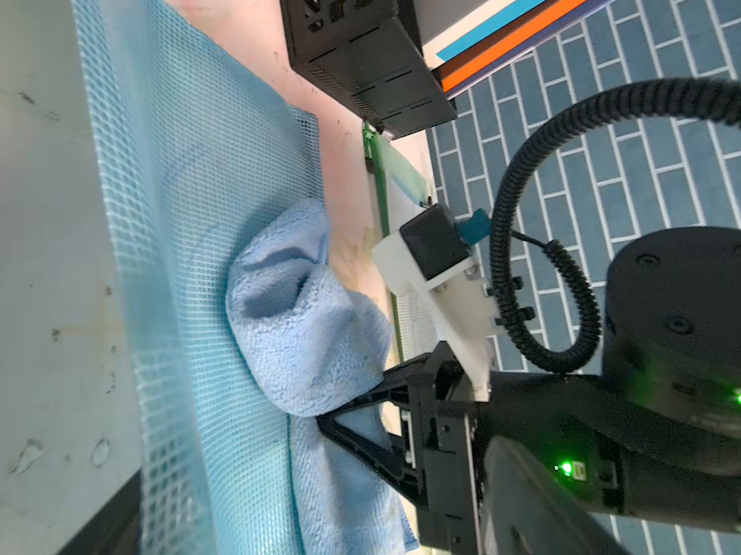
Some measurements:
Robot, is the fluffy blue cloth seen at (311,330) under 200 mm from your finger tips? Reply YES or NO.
YES
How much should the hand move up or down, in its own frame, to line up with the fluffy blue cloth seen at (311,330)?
49 mm down
